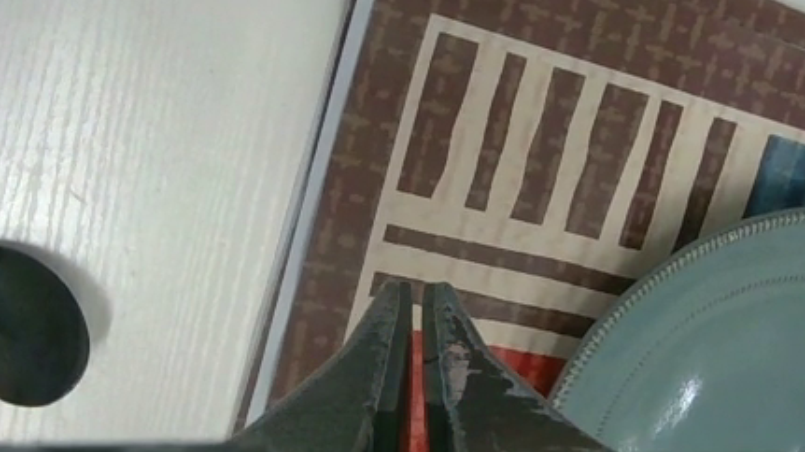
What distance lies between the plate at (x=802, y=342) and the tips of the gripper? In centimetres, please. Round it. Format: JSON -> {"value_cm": 23}
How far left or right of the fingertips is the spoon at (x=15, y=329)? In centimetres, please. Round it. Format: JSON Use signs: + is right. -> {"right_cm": -12}
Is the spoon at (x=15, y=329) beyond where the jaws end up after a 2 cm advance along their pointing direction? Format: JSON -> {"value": true}
